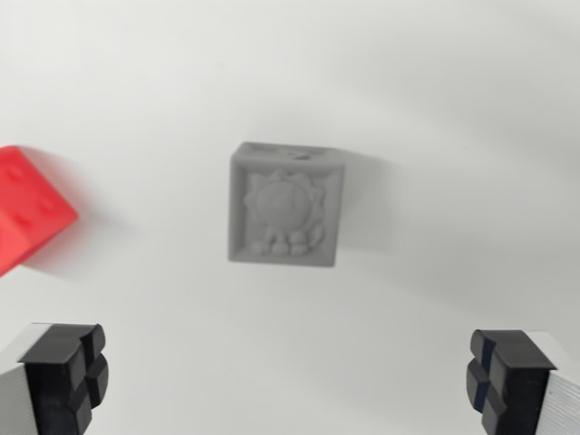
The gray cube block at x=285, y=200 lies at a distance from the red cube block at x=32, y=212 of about 0.135 m.
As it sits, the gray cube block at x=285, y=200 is 0.053 m tall.
